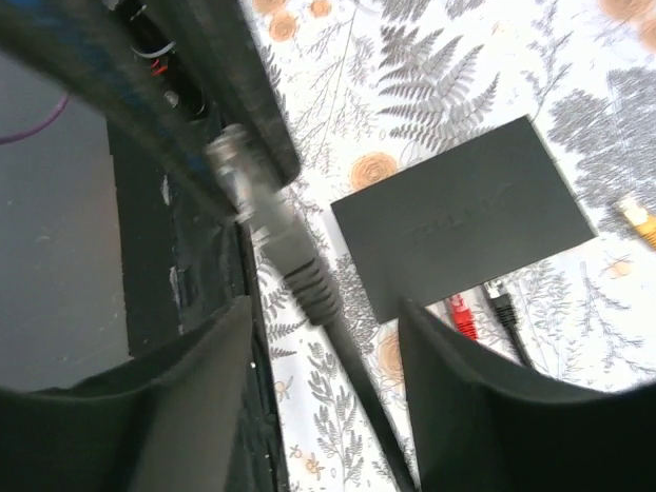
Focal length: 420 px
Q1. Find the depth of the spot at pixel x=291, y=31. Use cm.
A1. 38.9 centimeters

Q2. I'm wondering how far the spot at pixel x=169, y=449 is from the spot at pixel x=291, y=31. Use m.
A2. 0.401 meters

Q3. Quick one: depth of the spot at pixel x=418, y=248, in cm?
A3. 30.0 centimeters

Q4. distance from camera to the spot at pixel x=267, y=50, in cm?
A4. 39.2 centimeters

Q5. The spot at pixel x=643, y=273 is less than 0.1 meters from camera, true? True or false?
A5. false

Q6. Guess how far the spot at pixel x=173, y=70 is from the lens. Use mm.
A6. 407 millimeters

